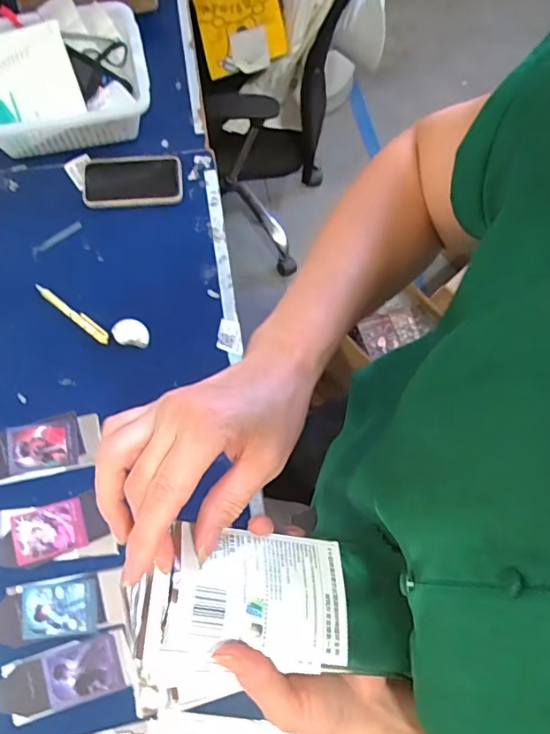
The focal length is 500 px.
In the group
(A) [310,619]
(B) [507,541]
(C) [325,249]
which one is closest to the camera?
(B) [507,541]

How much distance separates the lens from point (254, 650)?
248 mm

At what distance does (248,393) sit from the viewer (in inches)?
10.45

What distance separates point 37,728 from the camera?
0.56 m

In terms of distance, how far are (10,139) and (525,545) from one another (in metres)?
0.85

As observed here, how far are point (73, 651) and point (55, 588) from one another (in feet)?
0.27

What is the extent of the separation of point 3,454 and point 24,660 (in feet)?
0.89

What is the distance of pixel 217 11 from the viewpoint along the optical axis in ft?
4.00

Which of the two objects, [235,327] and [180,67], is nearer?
[235,327]

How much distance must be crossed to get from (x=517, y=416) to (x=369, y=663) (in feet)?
0.54

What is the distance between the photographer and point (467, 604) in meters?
0.23

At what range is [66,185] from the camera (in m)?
0.81

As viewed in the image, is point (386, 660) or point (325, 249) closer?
point (386, 660)

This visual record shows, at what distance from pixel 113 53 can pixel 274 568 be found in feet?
2.79

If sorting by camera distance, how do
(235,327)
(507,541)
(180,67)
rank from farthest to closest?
(180,67)
(235,327)
(507,541)

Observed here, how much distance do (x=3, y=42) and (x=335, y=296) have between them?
0.74m

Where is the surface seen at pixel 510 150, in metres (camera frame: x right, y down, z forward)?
(0.125, -0.115, 0.296)

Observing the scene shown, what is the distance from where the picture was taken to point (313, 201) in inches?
74.38

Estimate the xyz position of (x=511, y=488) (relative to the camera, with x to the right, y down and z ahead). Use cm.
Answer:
(10.0, 5.3, 22.0)

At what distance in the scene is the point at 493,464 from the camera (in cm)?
23.0

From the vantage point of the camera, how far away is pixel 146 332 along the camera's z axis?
72.9 centimetres

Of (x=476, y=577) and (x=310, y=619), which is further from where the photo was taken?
(x=310, y=619)

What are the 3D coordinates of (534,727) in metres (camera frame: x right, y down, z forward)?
(0.104, 0.145, 0.198)
